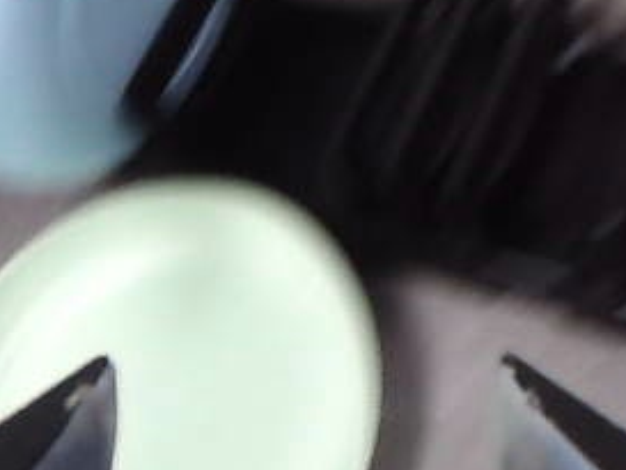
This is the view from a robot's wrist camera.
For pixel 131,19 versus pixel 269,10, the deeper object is pixel 269,10.
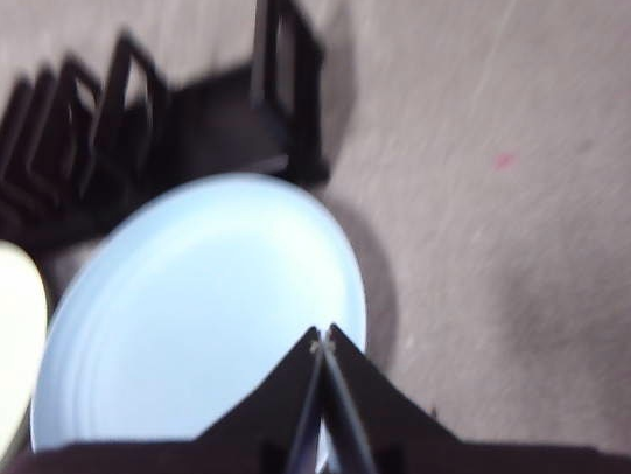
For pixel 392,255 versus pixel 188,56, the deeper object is pixel 188,56.
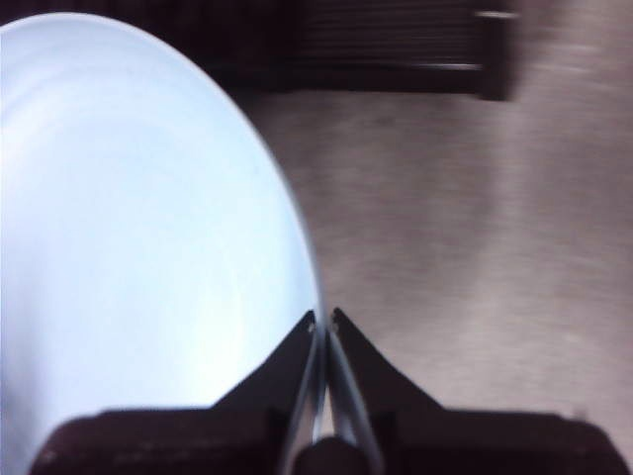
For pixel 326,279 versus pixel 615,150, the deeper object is pixel 326,279.
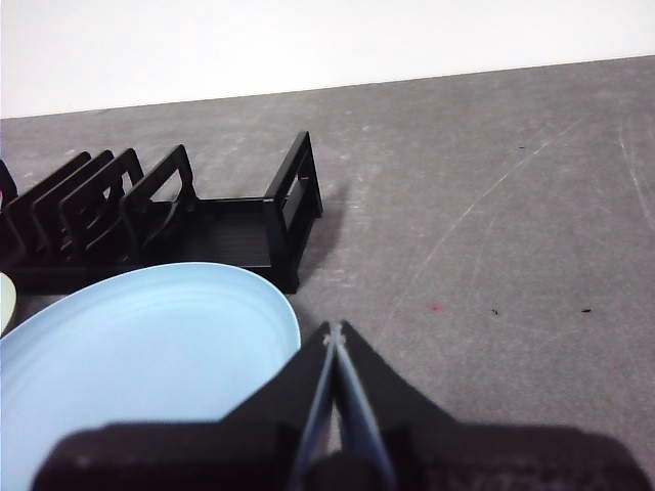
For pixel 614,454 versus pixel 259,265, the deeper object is pixel 259,265.
